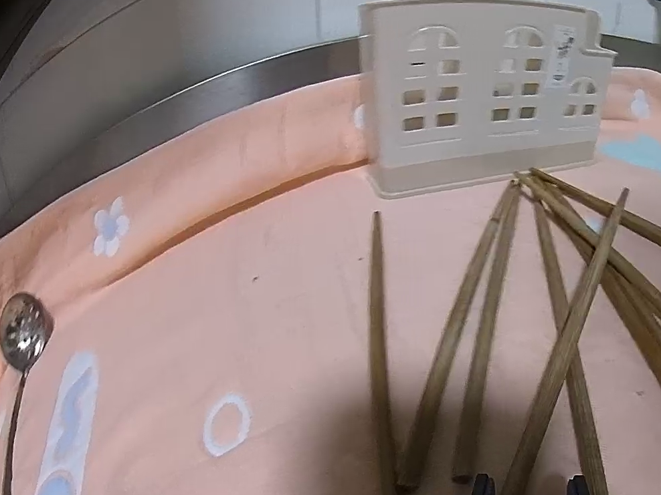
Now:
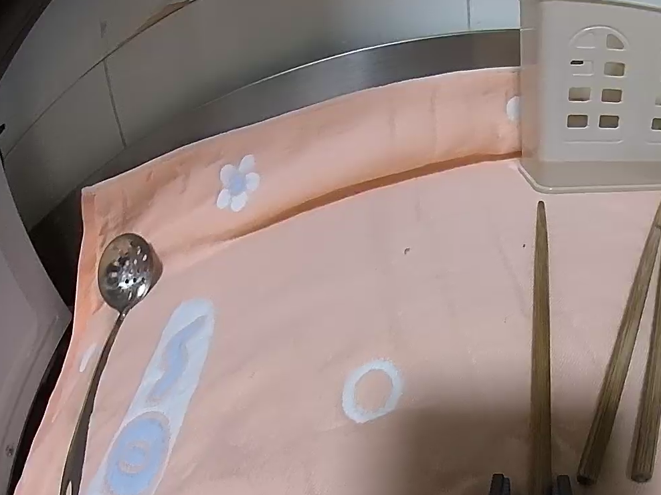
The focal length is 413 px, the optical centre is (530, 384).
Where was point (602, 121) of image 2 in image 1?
[440, 120]
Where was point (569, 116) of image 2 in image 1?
[404, 120]
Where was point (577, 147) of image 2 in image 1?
[415, 150]
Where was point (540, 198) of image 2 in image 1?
[379, 207]
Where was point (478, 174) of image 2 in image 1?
[327, 187]
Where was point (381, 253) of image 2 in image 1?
[233, 285]
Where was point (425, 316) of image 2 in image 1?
[268, 346]
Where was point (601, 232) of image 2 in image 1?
[437, 233]
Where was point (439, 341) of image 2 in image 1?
[279, 369]
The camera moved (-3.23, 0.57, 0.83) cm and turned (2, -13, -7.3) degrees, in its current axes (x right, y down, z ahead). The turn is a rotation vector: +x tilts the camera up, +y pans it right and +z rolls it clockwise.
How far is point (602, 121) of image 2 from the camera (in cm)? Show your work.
Match in image 1: (440, 120)
Lens distortion: too large to triangulate
Estimated depth ≈ 23.0 cm
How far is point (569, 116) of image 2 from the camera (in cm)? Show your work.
Match in image 1: (404, 120)
Lens distortion: too large to triangulate
Estimated depth ≈ 22.5 cm
